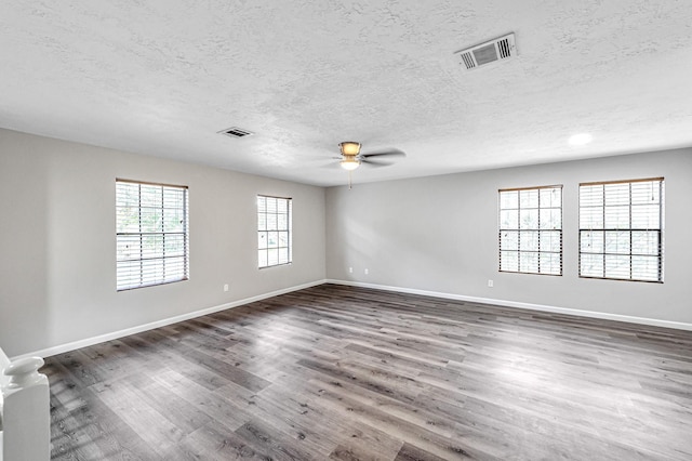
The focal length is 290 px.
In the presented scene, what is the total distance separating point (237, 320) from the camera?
4.75 meters

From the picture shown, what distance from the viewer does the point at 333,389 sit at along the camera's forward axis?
2.72 metres

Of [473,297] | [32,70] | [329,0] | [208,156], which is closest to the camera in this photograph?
[329,0]

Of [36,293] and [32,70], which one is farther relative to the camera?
[36,293]

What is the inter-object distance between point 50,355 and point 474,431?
4.62 meters

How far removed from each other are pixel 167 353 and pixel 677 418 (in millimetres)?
4908

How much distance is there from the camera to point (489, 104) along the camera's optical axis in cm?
265

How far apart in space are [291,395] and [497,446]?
165 centimetres

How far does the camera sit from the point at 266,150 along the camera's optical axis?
412 centimetres

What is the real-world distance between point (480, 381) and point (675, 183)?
4.34m

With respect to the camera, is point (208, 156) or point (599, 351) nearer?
point (599, 351)

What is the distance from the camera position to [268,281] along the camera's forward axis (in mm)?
6359

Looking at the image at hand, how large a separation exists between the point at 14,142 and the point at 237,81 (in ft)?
10.2

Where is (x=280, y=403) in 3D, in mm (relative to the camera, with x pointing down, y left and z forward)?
(1486, 564, 2508)

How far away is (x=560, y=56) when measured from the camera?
6.22ft

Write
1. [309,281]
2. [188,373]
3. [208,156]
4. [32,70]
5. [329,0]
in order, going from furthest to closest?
[309,281]
[208,156]
[188,373]
[32,70]
[329,0]

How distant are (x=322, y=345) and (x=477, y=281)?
3.60m

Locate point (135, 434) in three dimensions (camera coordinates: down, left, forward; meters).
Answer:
(1.49, 1.54, 2.13)

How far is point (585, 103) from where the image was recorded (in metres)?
2.62

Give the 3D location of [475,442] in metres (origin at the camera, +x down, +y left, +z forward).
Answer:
(1.47, -0.90, 2.03)

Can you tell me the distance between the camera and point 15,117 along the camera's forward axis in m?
2.89

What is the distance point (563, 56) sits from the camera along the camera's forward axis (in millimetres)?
1897
